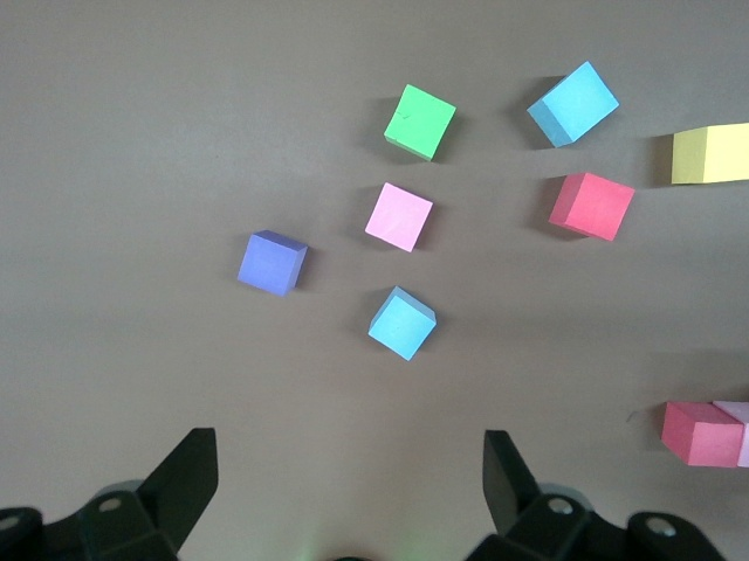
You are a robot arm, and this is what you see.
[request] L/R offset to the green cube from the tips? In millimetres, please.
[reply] right: 55 mm
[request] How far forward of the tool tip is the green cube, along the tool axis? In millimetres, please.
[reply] approx. 355 mm
